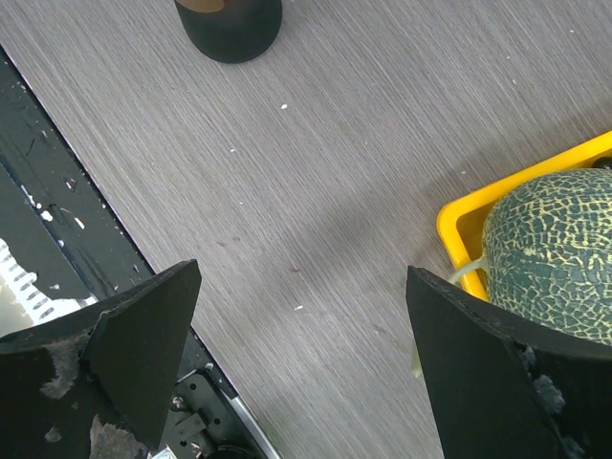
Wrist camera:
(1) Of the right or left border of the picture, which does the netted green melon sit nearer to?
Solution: Right
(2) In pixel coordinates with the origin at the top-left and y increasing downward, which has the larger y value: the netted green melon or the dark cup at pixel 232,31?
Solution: The netted green melon
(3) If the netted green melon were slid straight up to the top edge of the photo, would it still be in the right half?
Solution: Yes
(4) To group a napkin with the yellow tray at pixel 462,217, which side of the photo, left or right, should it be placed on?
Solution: Right
